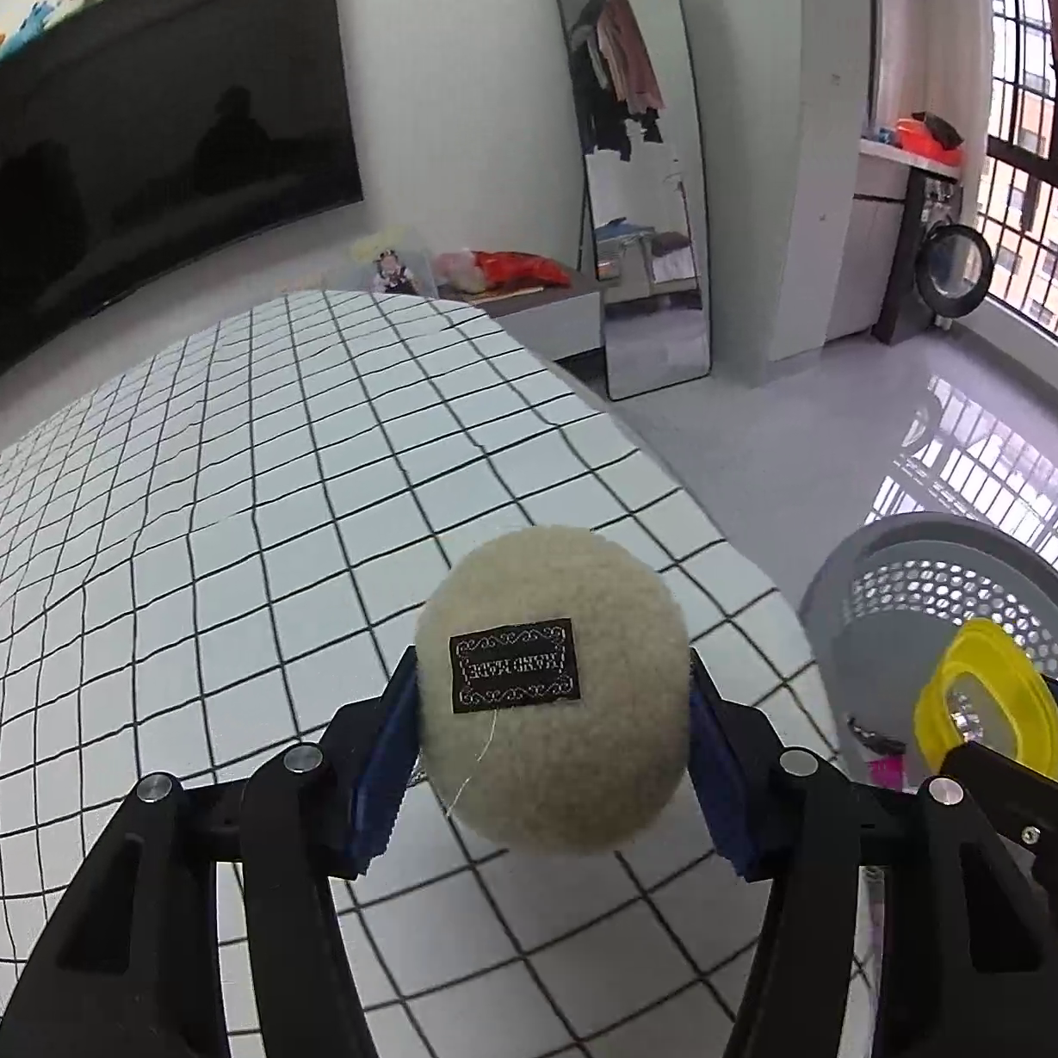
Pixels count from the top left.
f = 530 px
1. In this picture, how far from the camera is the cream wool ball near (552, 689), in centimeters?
Roughly 9.3 centimeters.
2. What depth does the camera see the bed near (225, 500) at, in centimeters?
Roughly 29.4 centimeters.
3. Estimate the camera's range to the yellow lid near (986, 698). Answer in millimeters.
Roughly 144 millimeters.
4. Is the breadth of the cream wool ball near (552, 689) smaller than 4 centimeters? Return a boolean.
False
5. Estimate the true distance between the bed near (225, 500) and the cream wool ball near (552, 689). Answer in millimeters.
Roughly 295 millimeters.
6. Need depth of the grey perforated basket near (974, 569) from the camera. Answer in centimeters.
Roughly 30.0 centimeters.
